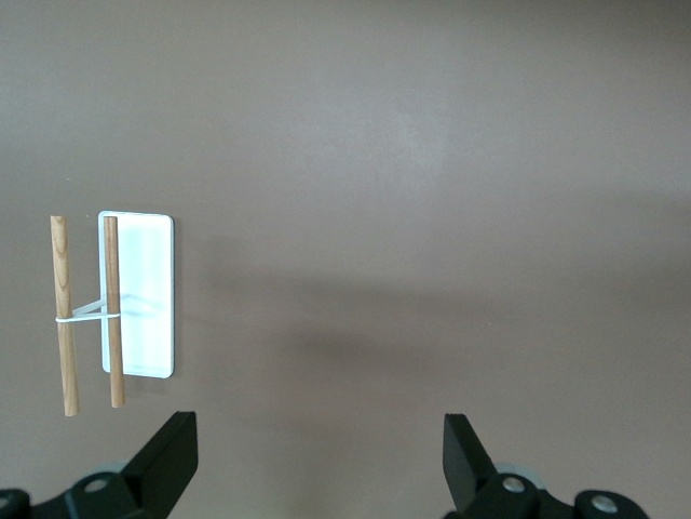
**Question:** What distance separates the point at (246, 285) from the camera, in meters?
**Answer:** 0.593 m.

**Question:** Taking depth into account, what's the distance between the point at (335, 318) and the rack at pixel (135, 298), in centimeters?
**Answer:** 29.3 cm.

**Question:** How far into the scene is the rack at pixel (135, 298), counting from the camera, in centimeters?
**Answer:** 60.7 cm.

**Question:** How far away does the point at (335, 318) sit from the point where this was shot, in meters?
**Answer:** 0.591 m.

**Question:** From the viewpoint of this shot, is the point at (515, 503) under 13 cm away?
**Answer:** Yep.

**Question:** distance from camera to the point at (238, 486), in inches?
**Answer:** 25.4 in.

